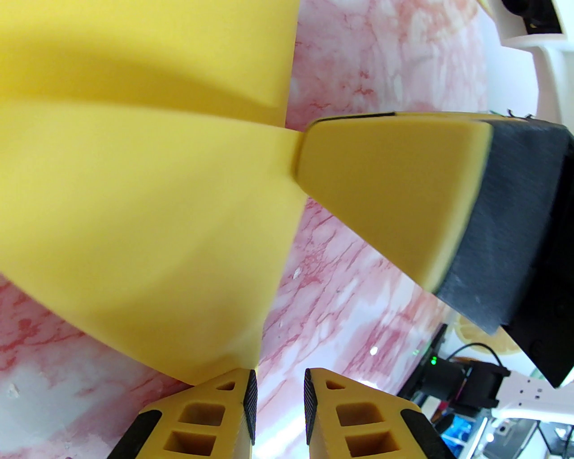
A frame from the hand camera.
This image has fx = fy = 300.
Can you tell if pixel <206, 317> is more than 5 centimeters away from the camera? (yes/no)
Yes.

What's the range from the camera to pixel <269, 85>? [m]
0.070

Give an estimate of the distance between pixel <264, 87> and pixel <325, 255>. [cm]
6.3

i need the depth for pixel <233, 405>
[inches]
2.6

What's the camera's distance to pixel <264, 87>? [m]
0.069

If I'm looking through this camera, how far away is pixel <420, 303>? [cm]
24.3

